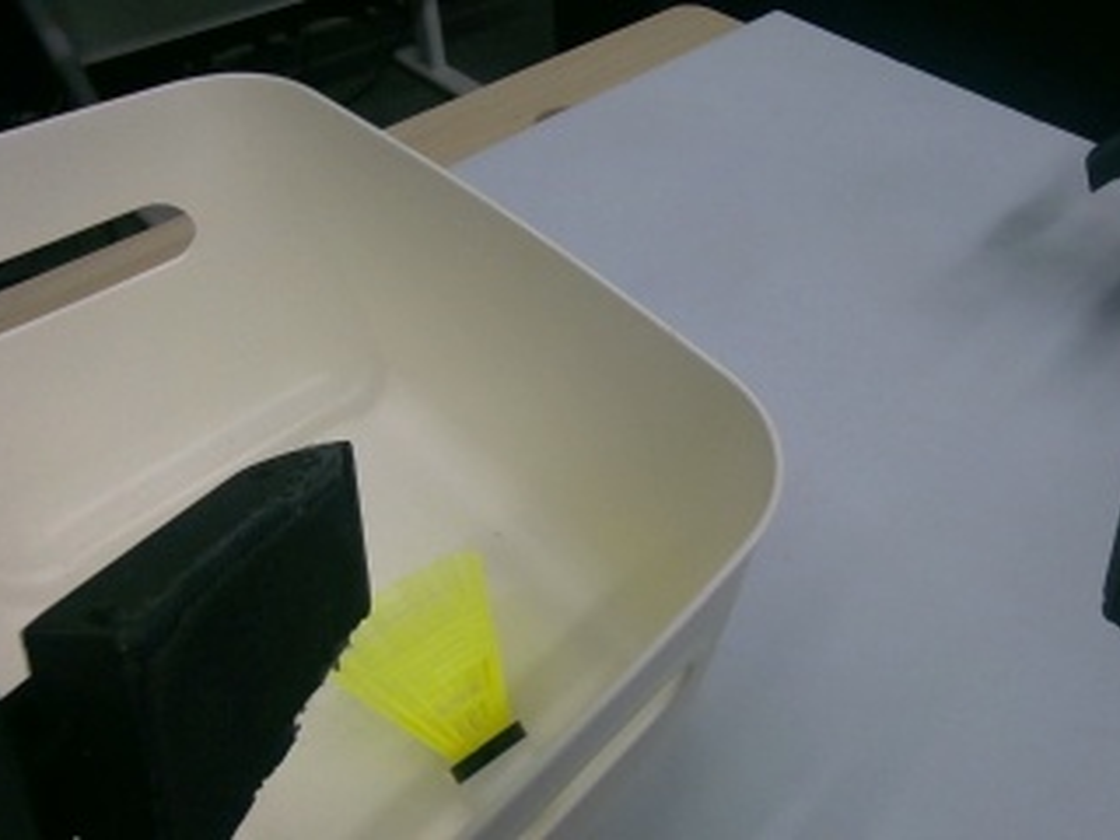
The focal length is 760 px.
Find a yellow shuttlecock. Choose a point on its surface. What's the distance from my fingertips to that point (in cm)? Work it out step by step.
Where the fingertips would meet: pixel (733, 470), depth: about 11.4 cm
Yellow shuttlecock: pixel (418, 663), depth: about 26.4 cm
Ahead = object depth - fingertip depth = 26.4 - 11.4 = 15.0 cm
Right of the fingertips: about -9.7 cm
Down from the fingertips: about 7.7 cm
Straight-line distance = sqrt(ahead^2 + right^2 + down^2) = sqrt(15.0^2 + (-9.7)^2 + 7.7^2) = 19.5 cm
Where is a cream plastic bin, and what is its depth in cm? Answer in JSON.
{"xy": [362, 313], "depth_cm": 33.9}
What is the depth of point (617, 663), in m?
0.291
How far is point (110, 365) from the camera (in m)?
0.290
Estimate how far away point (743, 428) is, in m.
0.192
